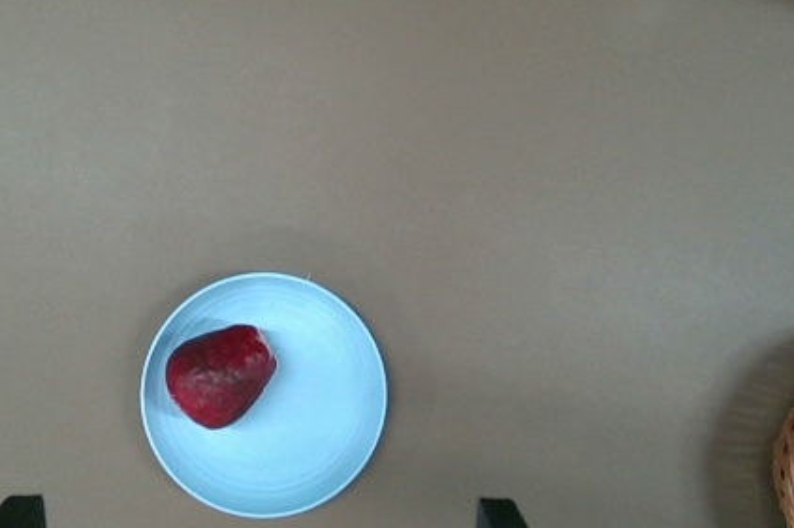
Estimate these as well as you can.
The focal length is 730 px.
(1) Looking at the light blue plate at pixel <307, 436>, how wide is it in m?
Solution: 0.199
